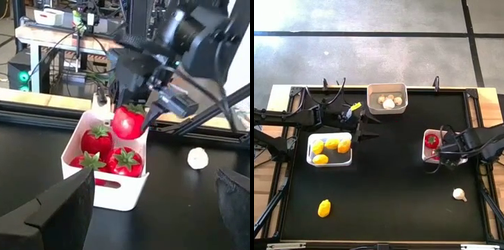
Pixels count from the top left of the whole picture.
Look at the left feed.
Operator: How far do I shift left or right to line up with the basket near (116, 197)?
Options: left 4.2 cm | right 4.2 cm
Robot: left 4.2 cm
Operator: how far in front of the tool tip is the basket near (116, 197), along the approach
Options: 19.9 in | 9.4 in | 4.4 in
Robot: 9.4 in
